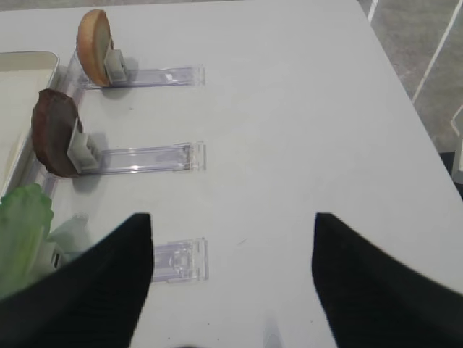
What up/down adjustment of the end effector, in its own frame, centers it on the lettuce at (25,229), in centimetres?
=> down: 8.7 cm
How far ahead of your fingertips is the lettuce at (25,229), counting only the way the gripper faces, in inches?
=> 5.6 in
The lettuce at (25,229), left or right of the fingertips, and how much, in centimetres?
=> left: 16.6 cm
